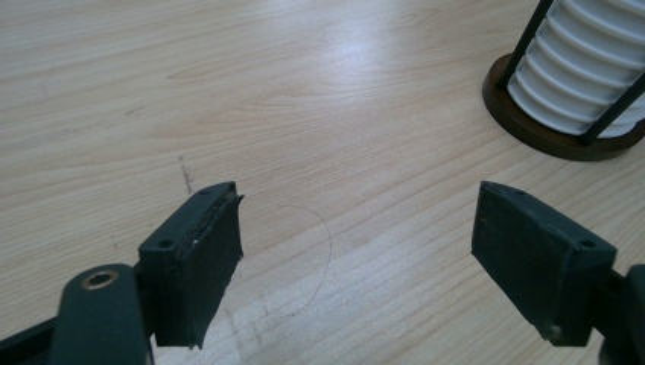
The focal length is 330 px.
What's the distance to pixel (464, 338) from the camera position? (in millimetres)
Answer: I'd say 150 millimetres.
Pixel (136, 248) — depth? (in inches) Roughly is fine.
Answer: I'd say 7 inches.
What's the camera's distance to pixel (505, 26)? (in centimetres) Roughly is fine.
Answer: The camera is 31 centimetres from pixel (505, 26).
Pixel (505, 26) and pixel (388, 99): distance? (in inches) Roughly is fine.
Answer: I'd say 6 inches.
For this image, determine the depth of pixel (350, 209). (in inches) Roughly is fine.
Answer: Pixel (350, 209) sits about 7 inches away.
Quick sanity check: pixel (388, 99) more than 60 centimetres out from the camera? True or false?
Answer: false
